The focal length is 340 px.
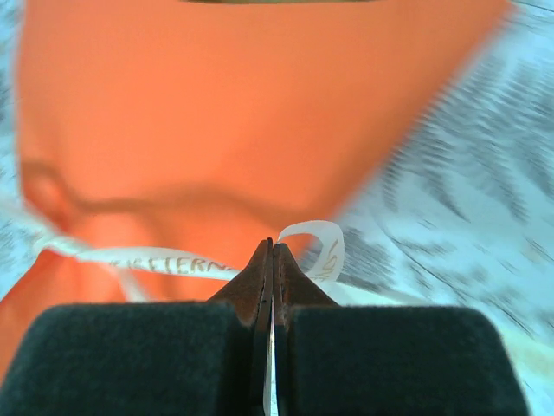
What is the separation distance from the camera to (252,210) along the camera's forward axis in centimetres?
23.9

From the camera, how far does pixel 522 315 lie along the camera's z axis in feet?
0.653

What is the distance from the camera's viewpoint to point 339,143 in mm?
223

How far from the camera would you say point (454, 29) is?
20.5 centimetres

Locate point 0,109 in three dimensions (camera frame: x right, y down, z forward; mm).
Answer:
(-263, -92, 319)

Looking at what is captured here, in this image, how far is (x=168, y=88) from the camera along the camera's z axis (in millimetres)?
258

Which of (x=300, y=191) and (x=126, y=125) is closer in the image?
(x=300, y=191)

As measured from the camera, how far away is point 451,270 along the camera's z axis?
0.210 metres

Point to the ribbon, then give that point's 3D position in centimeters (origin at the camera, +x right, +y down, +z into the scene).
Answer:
(165, 261), at (-8.0, 3.9, 24.1)

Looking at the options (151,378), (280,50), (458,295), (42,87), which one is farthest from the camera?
(42,87)

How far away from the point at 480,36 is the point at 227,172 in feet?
0.594

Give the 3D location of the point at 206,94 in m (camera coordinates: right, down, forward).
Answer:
(-0.053, -0.082, 0.248)

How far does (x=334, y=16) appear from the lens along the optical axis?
0.717 feet

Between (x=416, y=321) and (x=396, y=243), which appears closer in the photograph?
(x=416, y=321)

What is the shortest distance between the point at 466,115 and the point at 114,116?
256 millimetres

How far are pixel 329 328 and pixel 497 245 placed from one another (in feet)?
0.693

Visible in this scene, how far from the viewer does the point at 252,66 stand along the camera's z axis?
23.6 centimetres

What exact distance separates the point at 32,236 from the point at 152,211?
0.461 feet

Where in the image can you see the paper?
(217, 130)
